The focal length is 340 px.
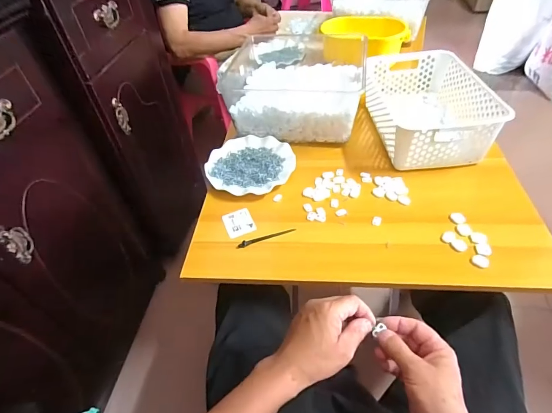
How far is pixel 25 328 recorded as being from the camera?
2.058ft

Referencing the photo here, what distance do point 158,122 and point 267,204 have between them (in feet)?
1.71

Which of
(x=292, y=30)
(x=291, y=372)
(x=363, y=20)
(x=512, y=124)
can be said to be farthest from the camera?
(x=512, y=124)

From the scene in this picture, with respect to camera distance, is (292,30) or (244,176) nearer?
(244,176)

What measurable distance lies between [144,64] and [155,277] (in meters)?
0.63

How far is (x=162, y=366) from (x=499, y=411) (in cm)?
76.7

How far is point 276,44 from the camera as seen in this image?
115.4 centimetres

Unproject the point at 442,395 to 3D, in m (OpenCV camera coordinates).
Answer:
(0.171, 0.194, 0.348)

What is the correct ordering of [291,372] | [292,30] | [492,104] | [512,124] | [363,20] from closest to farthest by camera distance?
[291,372] → [492,104] → [363,20] → [292,30] → [512,124]

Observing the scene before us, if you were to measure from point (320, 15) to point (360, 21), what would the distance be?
1.455 feet

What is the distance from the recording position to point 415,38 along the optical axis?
3.541 feet

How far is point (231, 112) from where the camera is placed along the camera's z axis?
74.2 centimetres

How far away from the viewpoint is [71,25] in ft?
2.11

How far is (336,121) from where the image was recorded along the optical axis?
27.58 inches

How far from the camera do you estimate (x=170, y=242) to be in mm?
1126

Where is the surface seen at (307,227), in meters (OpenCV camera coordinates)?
(0.056, 0.038, 0.603)

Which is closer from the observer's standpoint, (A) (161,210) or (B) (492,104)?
(B) (492,104)

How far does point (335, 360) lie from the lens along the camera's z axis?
375mm

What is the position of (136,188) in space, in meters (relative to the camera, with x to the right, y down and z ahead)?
(-0.378, -0.050, 0.919)

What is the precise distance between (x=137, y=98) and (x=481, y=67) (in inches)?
79.90

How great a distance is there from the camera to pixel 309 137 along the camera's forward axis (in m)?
0.75

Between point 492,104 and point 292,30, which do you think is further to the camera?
point 292,30

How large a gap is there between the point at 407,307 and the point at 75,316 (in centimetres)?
78.2
